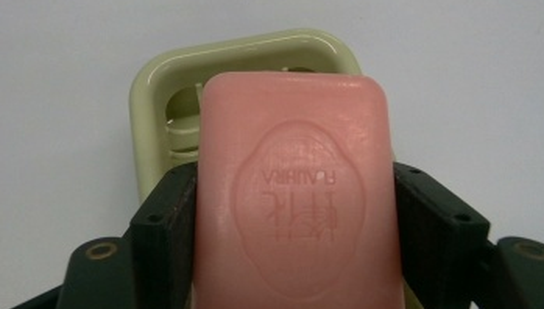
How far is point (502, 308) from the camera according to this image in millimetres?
63

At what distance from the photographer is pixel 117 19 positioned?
0.17 meters

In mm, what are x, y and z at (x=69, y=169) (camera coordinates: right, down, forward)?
(-86, 6, 138)

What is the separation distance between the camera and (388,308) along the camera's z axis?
75 mm

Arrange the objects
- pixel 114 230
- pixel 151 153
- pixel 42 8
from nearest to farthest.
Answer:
1. pixel 151 153
2. pixel 114 230
3. pixel 42 8

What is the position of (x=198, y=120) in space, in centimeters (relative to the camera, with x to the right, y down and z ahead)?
(-3.0, -1.4, 13.7)

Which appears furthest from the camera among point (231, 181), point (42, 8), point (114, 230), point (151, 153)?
point (42, 8)

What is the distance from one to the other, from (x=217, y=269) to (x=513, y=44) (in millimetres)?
187

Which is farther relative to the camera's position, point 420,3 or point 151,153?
point 420,3

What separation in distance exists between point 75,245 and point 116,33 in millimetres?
101

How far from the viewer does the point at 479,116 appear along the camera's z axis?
161 mm

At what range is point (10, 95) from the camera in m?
0.15

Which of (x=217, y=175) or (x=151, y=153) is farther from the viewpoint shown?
(x=151, y=153)

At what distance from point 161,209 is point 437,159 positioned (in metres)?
0.13

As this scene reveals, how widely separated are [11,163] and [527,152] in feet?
0.74

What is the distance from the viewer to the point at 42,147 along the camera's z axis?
140 millimetres

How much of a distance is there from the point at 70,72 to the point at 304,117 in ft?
0.42

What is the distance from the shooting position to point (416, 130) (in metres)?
0.16

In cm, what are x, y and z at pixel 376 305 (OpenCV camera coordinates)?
(2.3, 3.3, 7.4)

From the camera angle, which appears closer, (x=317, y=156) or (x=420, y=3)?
(x=317, y=156)

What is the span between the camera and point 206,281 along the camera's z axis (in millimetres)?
73

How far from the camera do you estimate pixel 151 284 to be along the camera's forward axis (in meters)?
0.07

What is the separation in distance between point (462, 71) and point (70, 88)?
0.18 metres
